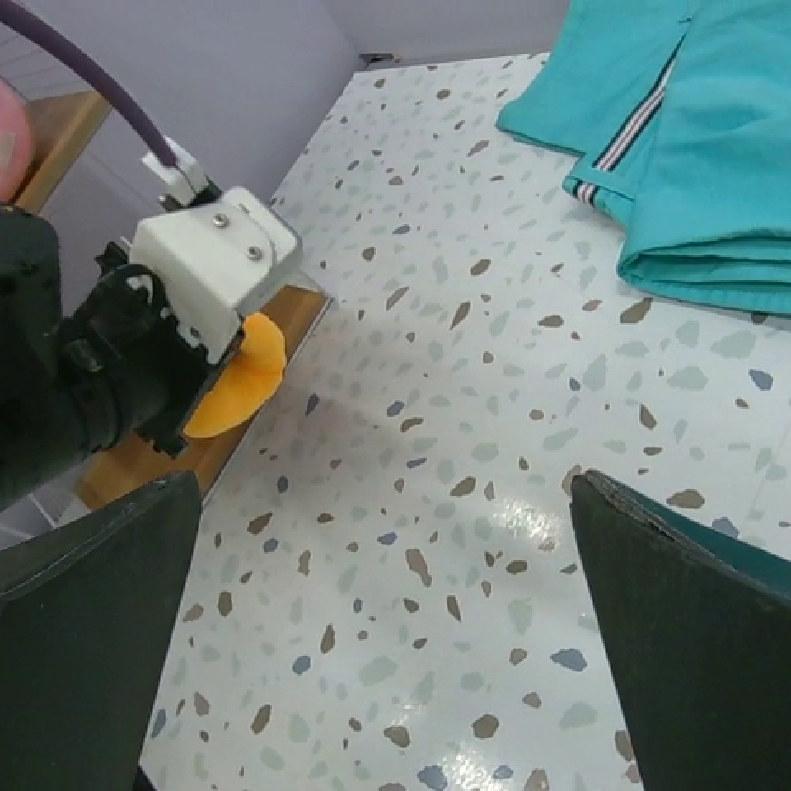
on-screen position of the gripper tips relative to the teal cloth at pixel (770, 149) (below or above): below
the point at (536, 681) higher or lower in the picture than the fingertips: lower
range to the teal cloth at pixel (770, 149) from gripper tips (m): 0.356
